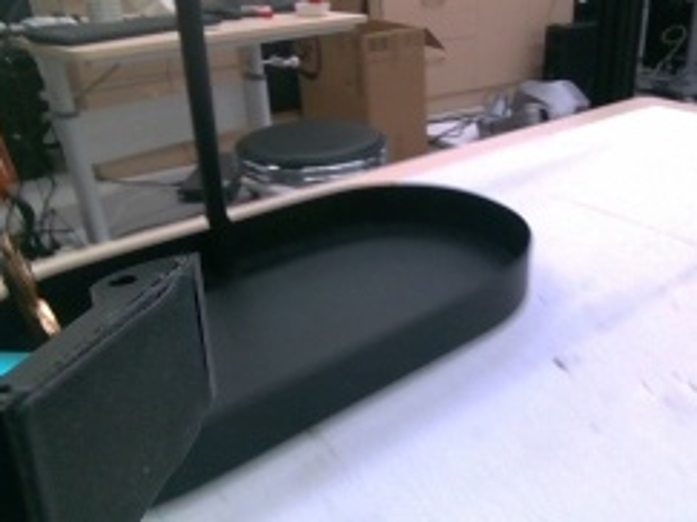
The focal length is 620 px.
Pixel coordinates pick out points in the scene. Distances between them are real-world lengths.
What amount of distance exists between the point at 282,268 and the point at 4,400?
1.088ft

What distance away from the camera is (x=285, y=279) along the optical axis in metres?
0.377

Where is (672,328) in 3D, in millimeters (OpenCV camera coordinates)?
(165, 35, 297)

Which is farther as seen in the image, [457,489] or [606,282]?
[606,282]

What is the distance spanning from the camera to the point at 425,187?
1.362ft

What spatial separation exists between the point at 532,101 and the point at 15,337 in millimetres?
2680

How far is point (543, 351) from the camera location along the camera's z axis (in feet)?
0.956

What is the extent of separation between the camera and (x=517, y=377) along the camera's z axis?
27.6 centimetres

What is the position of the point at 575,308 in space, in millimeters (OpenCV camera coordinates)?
(122, 26, 322)

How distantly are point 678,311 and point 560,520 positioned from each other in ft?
0.527

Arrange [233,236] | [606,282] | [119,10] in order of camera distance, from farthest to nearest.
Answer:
[119,10] > [233,236] > [606,282]

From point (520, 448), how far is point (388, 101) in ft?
7.738

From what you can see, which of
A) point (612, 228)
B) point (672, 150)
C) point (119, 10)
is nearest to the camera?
point (612, 228)

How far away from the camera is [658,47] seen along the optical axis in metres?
3.978

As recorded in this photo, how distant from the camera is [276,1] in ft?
6.674

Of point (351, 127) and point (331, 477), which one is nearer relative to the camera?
point (331, 477)

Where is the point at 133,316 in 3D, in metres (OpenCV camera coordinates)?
(-0.024, 0.006, 0.076)

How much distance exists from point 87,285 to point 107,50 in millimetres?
1176

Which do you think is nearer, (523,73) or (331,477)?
(331,477)

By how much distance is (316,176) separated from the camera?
1.267 meters

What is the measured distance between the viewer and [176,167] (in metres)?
2.536

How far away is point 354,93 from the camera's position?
245.1 cm

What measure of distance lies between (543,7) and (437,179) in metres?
3.643
